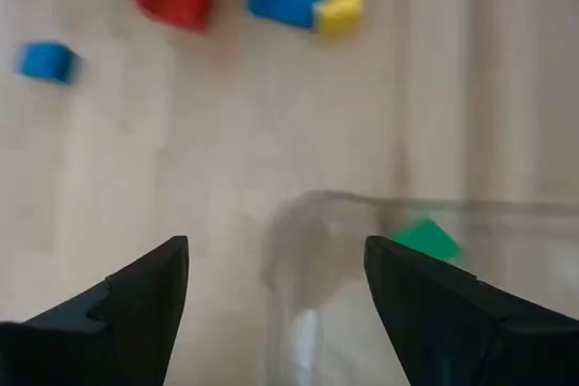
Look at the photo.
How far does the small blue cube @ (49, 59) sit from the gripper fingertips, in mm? I estimate 289 mm.
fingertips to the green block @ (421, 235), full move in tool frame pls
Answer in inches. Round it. In gripper coordinates, the offset from the fingertips to the green block @ (421, 235) is 4 in to the right, 2 in down and 4 in forward.
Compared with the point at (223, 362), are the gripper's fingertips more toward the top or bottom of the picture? The gripper's fingertips are nearer the top of the picture than the point at (223, 362).
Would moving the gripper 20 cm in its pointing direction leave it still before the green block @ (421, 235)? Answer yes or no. no
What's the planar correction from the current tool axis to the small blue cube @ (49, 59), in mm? Go 176 mm to the left and 65 mm up.
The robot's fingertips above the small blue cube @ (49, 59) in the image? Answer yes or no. No.
